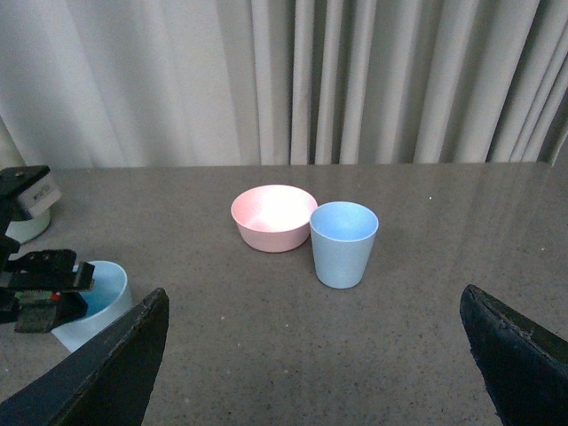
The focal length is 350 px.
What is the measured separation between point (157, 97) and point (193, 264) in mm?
365

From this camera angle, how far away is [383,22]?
0.574m

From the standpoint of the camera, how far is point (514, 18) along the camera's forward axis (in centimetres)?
54.8

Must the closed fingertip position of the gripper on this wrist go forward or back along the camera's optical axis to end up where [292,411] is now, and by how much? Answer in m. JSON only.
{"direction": "forward", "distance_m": 0.203}

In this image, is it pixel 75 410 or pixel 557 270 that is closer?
pixel 75 410

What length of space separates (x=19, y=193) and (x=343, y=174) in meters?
0.524

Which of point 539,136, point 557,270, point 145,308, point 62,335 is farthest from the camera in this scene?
point 539,136

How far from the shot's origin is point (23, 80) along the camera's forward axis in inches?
25.09

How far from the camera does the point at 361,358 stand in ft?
1.134

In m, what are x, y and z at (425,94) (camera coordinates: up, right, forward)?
(0.231, 0.267, 0.662)

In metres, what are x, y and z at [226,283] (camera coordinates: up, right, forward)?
(-0.082, -0.070, 0.434)

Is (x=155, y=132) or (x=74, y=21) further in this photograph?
(x=155, y=132)

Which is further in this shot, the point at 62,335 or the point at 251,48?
the point at 251,48

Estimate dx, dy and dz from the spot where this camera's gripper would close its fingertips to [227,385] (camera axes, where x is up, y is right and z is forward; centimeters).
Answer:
(-13.3, -6.0, 22.3)

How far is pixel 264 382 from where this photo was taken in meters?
0.326

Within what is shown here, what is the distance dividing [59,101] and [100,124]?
0.081 m

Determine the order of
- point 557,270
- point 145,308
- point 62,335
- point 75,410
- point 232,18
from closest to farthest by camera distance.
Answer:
1. point 75,410
2. point 145,308
3. point 62,335
4. point 557,270
5. point 232,18

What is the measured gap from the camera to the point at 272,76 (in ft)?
1.986

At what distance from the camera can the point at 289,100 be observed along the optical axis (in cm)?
65.0

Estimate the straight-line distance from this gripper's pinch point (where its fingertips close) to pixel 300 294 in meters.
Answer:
0.325

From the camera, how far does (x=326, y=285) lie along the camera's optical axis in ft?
1.400

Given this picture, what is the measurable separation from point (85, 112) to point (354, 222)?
1.831 ft

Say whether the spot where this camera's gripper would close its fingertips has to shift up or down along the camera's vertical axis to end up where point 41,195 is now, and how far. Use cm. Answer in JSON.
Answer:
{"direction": "up", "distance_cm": 4.0}

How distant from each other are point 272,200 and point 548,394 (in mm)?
486

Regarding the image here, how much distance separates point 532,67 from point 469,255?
361 millimetres

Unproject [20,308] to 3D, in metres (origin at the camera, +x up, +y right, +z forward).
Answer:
(-0.071, -0.204, 0.271)

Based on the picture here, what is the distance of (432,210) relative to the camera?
56.8 cm
